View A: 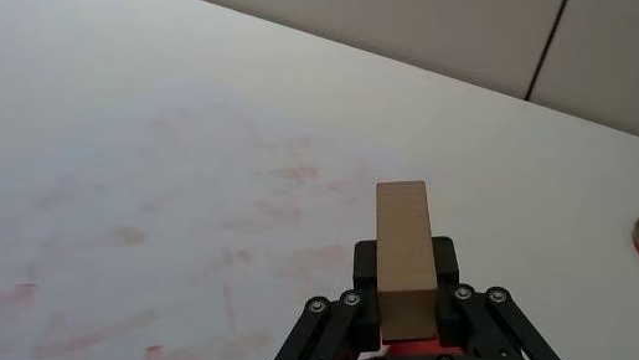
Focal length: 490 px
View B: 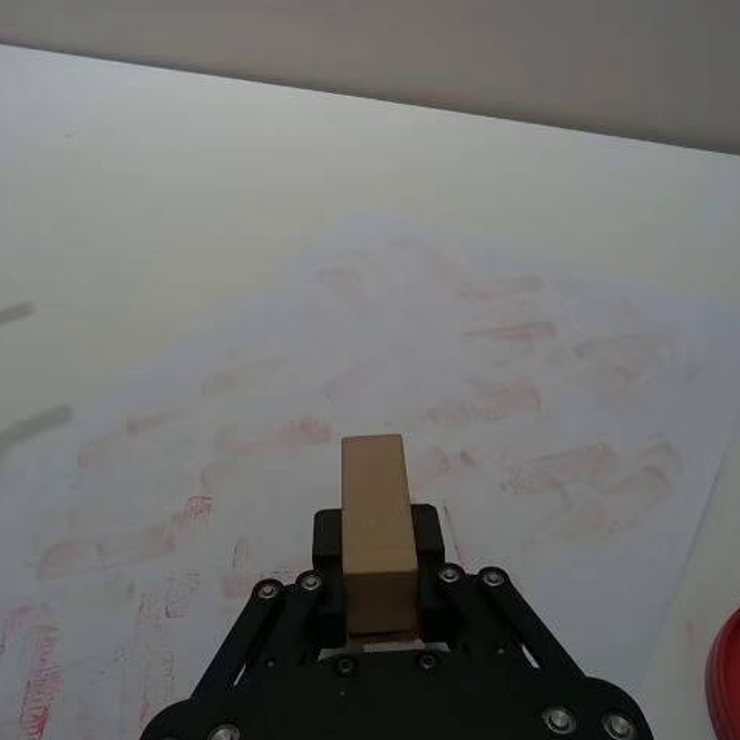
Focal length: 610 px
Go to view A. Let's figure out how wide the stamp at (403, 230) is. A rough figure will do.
18 mm
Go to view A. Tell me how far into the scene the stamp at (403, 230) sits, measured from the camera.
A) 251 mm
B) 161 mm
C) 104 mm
B
